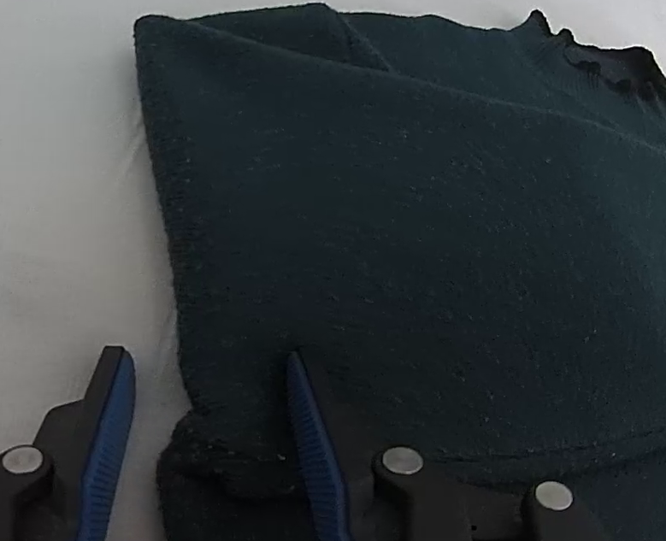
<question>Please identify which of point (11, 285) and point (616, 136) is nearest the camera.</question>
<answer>point (11, 285)</answer>
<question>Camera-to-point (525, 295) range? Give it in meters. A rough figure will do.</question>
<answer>0.15</answer>
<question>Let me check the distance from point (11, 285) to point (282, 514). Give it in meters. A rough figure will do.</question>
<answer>0.09</answer>
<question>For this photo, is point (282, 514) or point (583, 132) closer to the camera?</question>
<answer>point (282, 514)</answer>
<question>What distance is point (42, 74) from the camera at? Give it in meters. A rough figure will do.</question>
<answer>0.16</answer>
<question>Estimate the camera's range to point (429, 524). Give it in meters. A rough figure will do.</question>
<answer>0.07</answer>
